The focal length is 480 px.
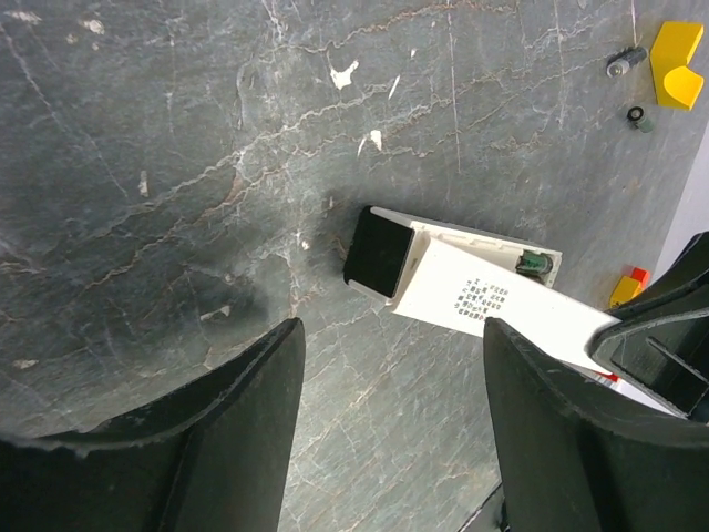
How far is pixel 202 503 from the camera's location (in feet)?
0.236

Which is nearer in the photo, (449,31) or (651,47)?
(449,31)

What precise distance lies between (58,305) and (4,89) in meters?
0.044

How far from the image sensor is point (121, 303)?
11.9cm

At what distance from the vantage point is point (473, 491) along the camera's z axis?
0.378m

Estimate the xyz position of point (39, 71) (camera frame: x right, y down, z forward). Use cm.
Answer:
(-5.7, -3.5, 9.2)

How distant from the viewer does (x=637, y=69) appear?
30.6cm

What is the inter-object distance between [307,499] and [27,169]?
16.8 centimetres

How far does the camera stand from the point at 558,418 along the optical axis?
76mm

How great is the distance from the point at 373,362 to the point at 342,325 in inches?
1.32

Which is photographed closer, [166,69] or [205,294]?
[166,69]

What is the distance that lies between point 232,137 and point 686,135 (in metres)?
0.533

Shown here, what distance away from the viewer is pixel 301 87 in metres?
0.132

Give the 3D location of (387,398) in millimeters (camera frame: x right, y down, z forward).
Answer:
(16, 62, 226)

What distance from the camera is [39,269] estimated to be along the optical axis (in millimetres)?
105

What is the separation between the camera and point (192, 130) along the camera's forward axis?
4.55 inches

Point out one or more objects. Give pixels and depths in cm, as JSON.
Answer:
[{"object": "thin white cover panel", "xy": [542, 316], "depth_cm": 19.4}]

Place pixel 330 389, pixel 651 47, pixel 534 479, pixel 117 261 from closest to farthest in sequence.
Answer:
pixel 534 479
pixel 117 261
pixel 330 389
pixel 651 47
